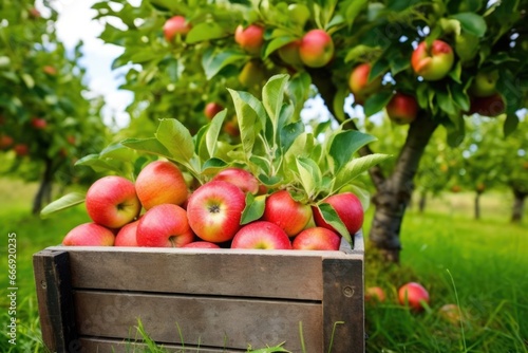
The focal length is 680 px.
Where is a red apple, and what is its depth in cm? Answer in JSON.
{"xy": [261, 237], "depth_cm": 86.6}
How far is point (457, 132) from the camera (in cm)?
121.3
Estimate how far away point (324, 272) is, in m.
0.797
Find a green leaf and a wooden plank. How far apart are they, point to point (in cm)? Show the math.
Green leaf: pixel (356, 169), depth ≈ 88.3 cm
Wooden plank: pixel (200, 273), depth ≈ 84.3 cm
Difference in the image plane ≈ 23.8 cm
Depth difference = 88.3 − 84.3 = 4.0 cm
Distance = √(difference in the image plane² + depth difference²) = √(23.8² + 4.0²) = 24.1 cm
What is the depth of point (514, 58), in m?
1.131
